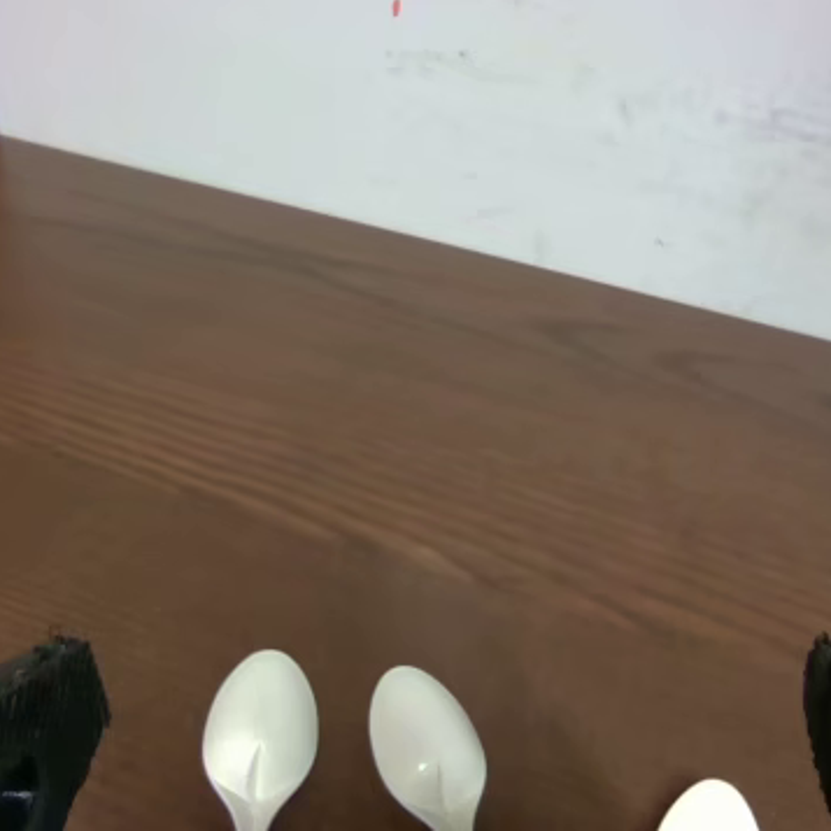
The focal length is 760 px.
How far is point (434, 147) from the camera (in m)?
0.577
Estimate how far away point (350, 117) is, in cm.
58.1
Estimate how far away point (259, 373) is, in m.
0.429
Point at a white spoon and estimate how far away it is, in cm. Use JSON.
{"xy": [261, 715], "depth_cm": 25.7}
